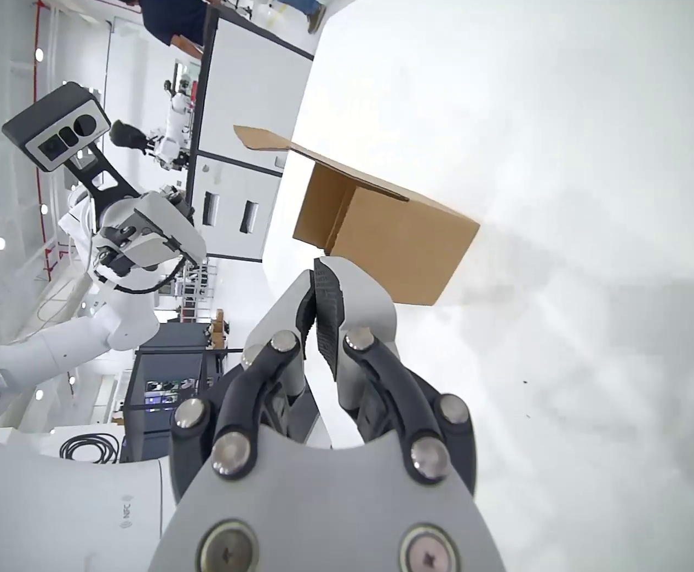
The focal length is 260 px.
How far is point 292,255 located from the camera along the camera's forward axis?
0.551m

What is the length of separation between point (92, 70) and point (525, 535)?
6.866 meters

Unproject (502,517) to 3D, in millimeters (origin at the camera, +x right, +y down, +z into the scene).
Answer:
(105, 156, 175)

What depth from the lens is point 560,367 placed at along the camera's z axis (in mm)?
157

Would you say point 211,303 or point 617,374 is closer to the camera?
point 617,374

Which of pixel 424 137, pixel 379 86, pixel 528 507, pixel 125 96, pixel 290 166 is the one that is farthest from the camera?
pixel 125 96

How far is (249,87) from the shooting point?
713 mm

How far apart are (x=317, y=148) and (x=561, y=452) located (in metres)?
0.527

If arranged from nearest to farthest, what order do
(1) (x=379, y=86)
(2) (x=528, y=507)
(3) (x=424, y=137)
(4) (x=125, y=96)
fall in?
(2) (x=528, y=507) < (3) (x=424, y=137) < (1) (x=379, y=86) < (4) (x=125, y=96)

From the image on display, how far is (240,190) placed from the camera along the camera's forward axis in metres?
0.874

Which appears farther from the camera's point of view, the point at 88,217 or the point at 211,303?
the point at 211,303

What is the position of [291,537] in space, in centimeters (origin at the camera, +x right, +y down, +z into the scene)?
(-1.1, 4.8, 4.9)

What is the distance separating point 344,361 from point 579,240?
0.162 meters

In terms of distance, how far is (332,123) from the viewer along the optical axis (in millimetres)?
449

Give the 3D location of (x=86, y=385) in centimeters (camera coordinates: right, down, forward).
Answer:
(-492.5, 189.1, 466.8)

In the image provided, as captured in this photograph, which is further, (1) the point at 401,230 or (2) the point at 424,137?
(2) the point at 424,137

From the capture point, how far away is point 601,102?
14.1cm

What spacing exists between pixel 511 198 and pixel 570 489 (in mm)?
185

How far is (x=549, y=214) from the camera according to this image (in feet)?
0.550

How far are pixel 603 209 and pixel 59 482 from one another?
1.978 feet

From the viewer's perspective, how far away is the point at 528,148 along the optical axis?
17.9cm

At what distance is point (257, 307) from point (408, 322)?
297.1 cm

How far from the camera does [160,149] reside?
1.653 m
